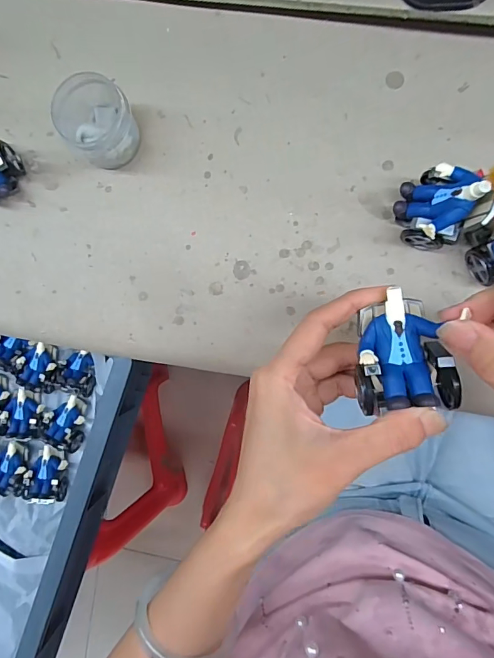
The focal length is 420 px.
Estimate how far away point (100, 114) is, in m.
0.286
